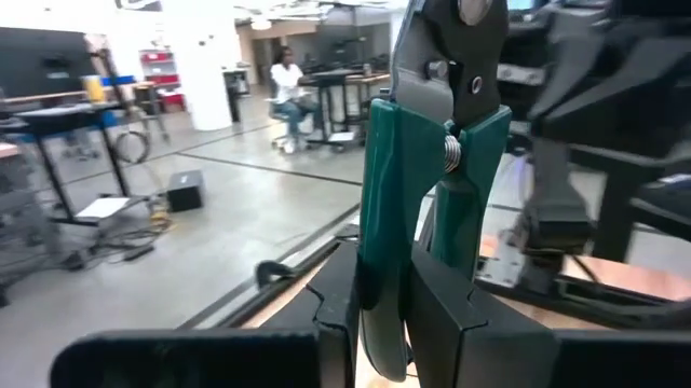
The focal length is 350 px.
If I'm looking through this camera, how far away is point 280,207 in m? 3.25 m
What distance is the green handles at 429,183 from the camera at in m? 0.08 m
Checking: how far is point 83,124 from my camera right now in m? 2.94 m
